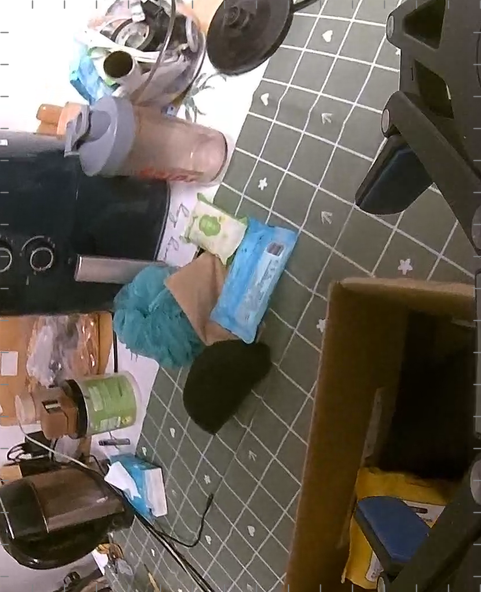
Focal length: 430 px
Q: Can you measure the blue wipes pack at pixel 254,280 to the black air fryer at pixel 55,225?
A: About 24.7 cm
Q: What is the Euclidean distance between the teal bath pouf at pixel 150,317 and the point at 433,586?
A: About 44.6 cm
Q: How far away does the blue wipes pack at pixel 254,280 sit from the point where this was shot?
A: About 44.9 cm
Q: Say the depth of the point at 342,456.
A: About 24.1 cm
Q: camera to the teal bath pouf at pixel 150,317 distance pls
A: About 48.5 cm
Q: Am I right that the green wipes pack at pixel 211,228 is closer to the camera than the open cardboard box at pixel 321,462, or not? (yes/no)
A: No
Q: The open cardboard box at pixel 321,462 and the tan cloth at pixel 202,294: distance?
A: About 28.7 cm
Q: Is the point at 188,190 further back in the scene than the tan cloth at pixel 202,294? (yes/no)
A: Yes
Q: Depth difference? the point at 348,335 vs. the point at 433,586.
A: About 16.3 cm
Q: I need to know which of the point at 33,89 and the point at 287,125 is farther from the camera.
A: The point at 33,89
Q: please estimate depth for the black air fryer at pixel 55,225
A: About 48.1 cm
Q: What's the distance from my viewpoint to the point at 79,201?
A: About 49.5 cm
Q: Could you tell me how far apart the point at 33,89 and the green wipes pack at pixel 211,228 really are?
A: About 47.7 cm
